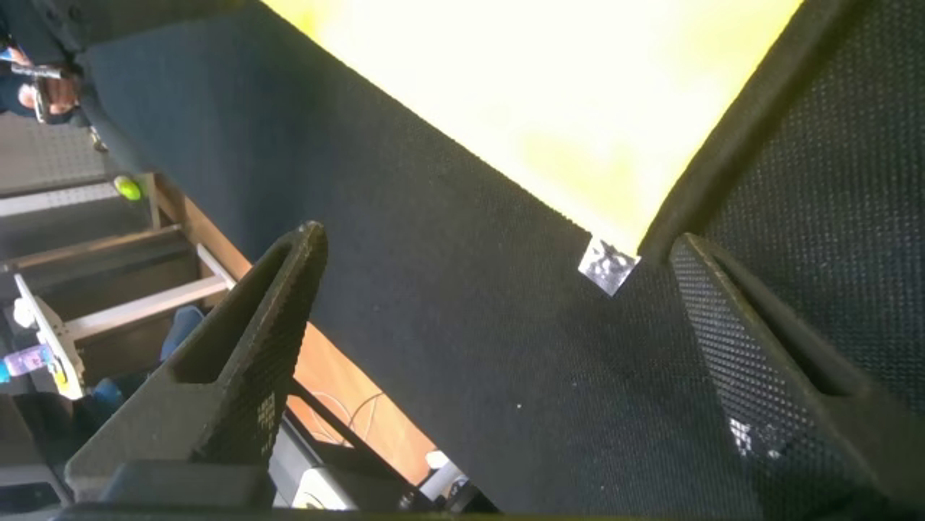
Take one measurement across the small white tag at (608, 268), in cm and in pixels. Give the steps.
Real size ~ 1.8 cm
Edge pixels: (585, 255), (625, 278)
Apparent size = sqrt((625 - 585)**2 + (278 - 255)**2) = 46 px
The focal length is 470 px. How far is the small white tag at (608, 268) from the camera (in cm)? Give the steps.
Depth = focal length * real size / apparent size = 470 * 1.8 / 46 = 18.4 cm
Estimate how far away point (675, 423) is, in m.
0.185
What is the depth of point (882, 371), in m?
0.136
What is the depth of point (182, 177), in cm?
42.4
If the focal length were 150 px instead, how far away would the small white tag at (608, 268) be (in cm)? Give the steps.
Depth = focal length * real size / apparent size = 150 * 1.8 / 46 = 5.9 cm
